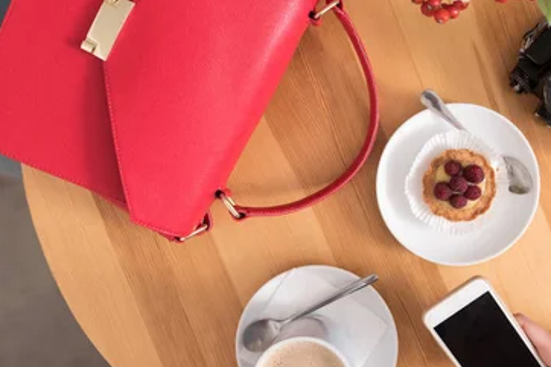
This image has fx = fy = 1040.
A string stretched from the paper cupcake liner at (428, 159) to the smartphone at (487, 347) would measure 0.187 m.
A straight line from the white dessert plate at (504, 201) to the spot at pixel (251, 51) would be 0.281 m long.
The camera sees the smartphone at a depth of 0.964 m.
